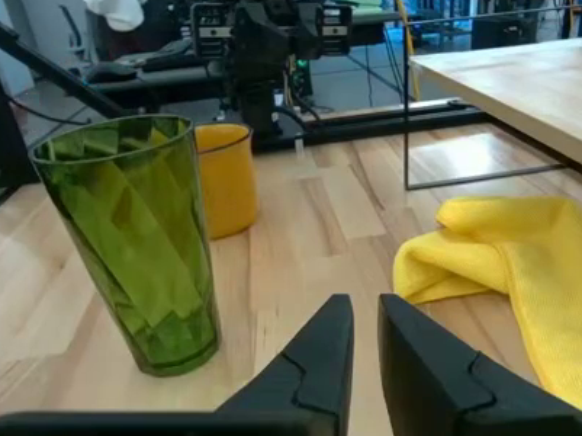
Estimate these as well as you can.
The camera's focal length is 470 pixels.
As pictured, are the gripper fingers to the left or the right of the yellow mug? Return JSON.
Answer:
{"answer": "right"}
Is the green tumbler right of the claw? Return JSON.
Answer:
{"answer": false}
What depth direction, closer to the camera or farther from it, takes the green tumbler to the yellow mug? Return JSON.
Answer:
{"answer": "farther"}
